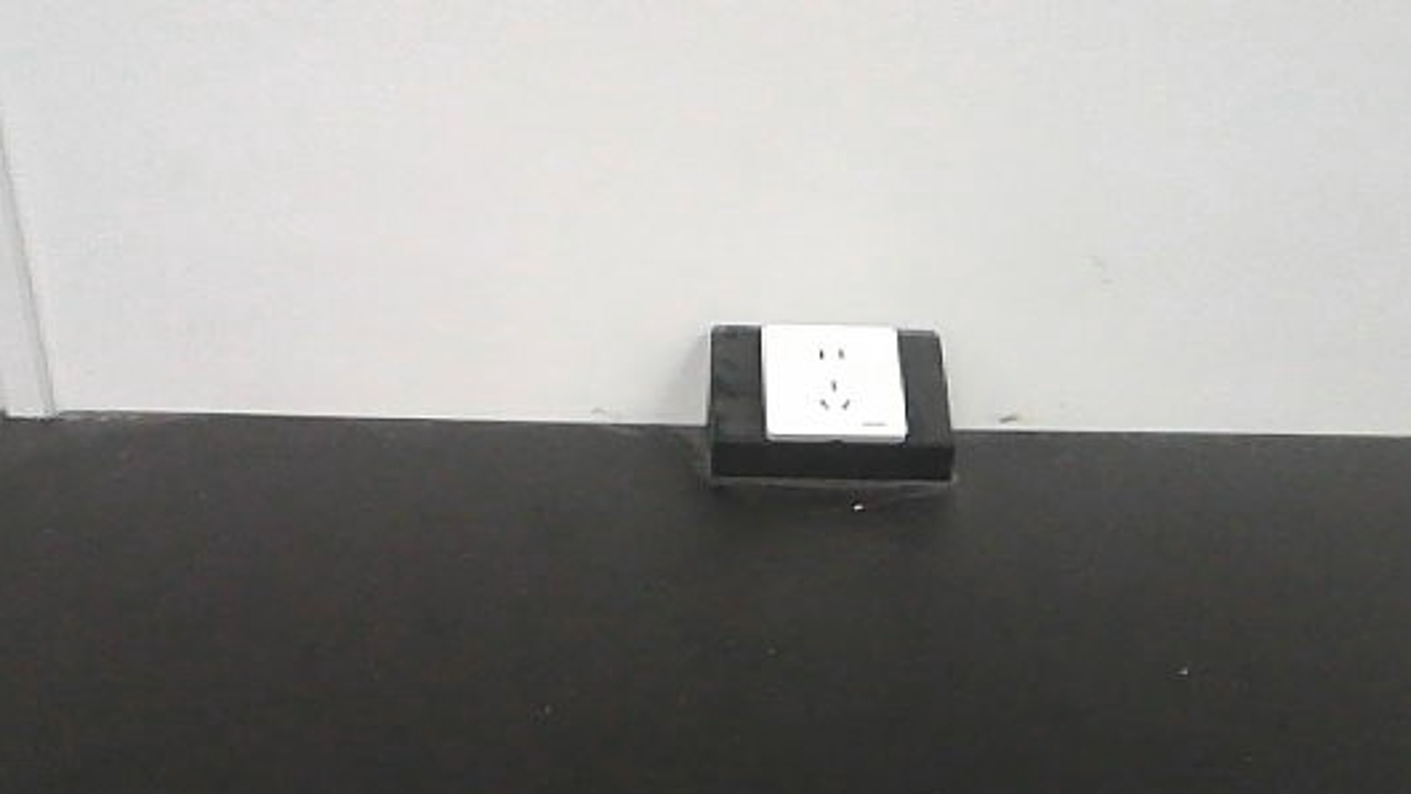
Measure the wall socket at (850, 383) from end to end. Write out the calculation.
Physical size: about 8.4 cm
Opposite edges: (765, 383), (901, 383)
Size in pixels = 901 - 765 = 136 px
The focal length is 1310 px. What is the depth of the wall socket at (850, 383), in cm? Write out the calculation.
Distance = focal length * physical size / size in pixels = 1310 * 8.4 / 136 = 80.9 cm
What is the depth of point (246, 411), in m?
0.859
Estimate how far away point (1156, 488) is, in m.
0.798
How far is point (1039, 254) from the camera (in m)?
0.828
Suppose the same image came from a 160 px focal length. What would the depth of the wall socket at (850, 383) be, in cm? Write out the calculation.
Distance = focal length * physical size / size in pixels = 160 * 8.4 / 136 = 9.9 cm
